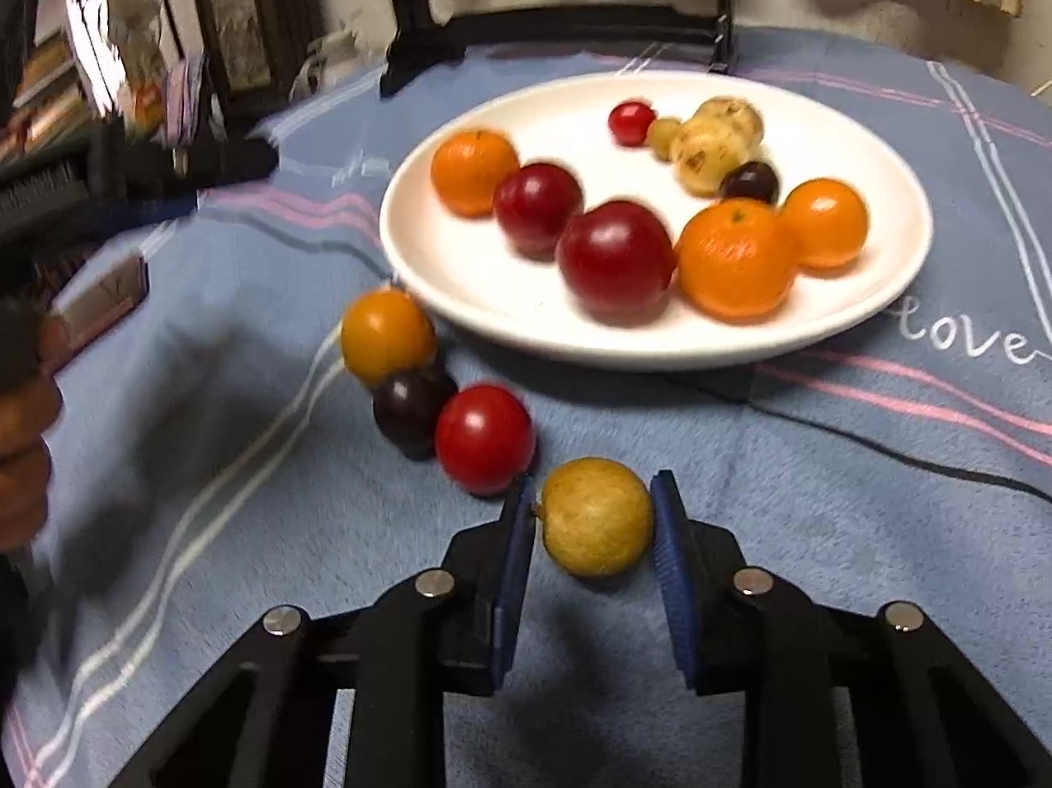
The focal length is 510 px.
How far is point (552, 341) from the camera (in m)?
0.141
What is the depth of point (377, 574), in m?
0.134
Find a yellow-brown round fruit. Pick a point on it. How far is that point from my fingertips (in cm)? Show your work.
Where the fingertips would meet: pixel (597, 498), depth ~ 12.9 cm
Yellow-brown round fruit: pixel (596, 518), depth ~ 10.4 cm
Forward = object depth - fingertip depth = 10.4 - 12.9 = -2.5 cm
Right of the fingertips ~ 0.0 cm
Down from the fingertips ~ -0.3 cm
Distance = sqrt(forward**2 + right**2 + down**2) = sqrt((-2.5)**2 + 0.0**2 + (-0.3)**2) = 2.5 cm
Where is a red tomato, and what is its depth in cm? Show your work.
Pixel: (485, 437)
Edge pixels: (447, 475), (521, 401)
Size in pixels = sqrt((521 - 447)**2 + (475 - 401)**2) = 105 px
True size ~ 3.0 cm
Distance from the camera = focal length * true size / size in pixels = 510 * 3.0 / 105 = 14.6 cm
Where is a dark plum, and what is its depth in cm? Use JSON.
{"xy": [411, 408], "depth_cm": 14.6}
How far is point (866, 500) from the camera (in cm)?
13.2
